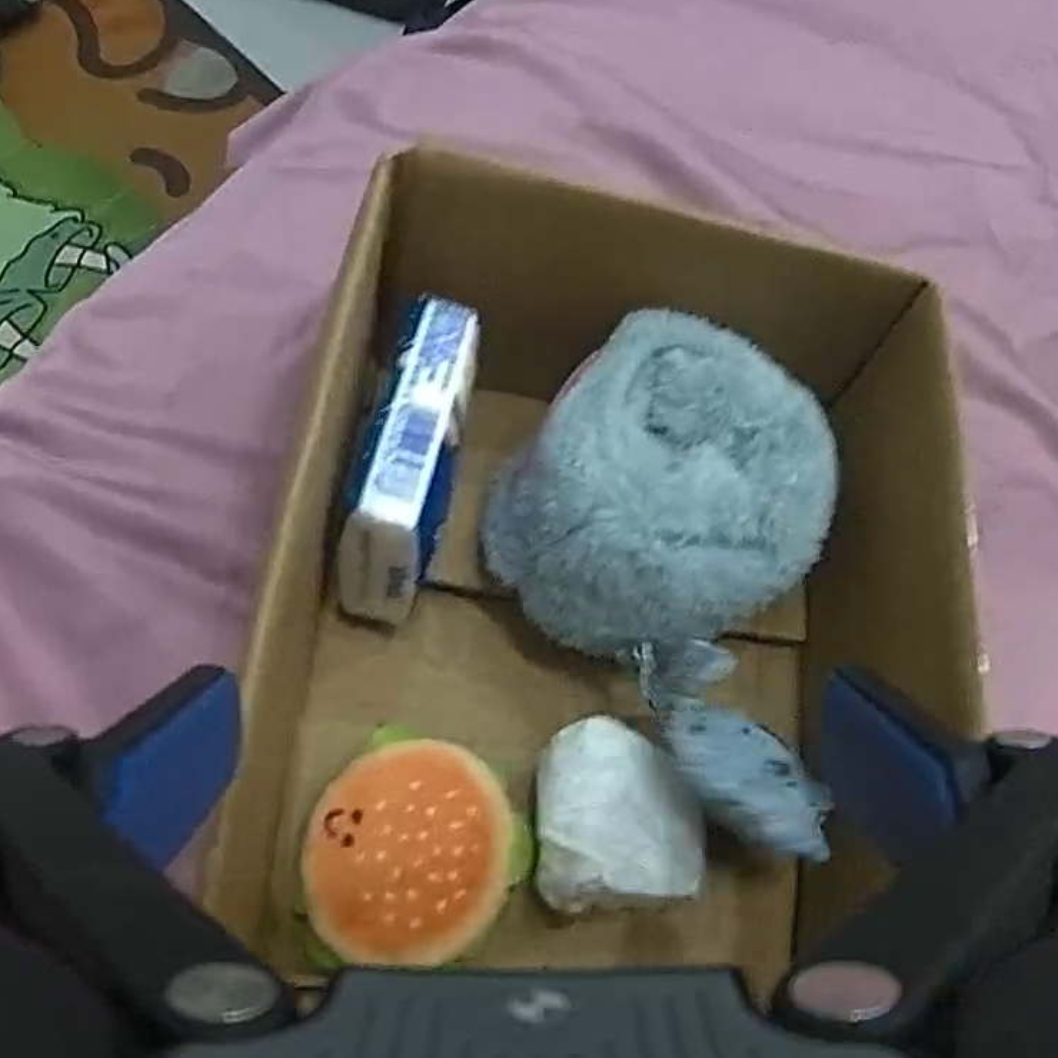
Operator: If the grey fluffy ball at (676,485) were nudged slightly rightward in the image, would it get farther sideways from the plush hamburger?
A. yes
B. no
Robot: A
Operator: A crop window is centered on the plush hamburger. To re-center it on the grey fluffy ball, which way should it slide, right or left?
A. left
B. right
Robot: B
